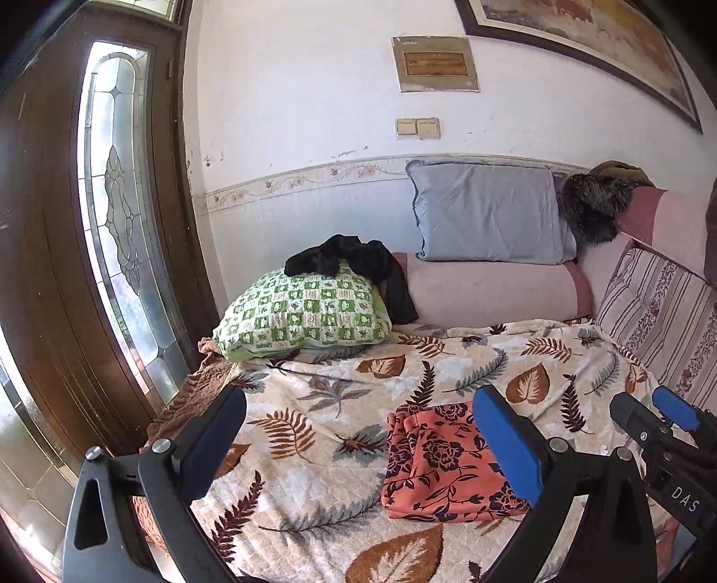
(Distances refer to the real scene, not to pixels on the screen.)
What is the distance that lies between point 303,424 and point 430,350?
42.3 centimetres

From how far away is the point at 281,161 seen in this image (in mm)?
1033

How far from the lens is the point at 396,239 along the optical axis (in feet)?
3.570

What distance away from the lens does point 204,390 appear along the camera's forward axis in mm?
675

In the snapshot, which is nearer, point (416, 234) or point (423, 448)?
point (423, 448)

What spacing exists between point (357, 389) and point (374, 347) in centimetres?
18.6

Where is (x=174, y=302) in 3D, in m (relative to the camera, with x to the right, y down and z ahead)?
(-0.807, -0.029, 1.026)

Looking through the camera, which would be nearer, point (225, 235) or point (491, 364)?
point (491, 364)

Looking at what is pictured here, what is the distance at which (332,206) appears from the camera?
3.548 feet

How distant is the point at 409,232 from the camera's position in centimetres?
106.8

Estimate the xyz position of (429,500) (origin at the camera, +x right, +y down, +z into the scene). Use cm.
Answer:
(10.6, 28.1, 32.2)

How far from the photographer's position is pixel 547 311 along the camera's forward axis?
78.1 cm

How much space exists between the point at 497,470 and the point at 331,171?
1.113m

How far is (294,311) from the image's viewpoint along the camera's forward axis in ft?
2.487

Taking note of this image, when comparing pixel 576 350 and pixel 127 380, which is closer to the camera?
pixel 576 350

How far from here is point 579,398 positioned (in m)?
0.488

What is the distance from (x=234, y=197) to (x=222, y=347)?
2.521 ft

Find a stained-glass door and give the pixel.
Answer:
[120,215]
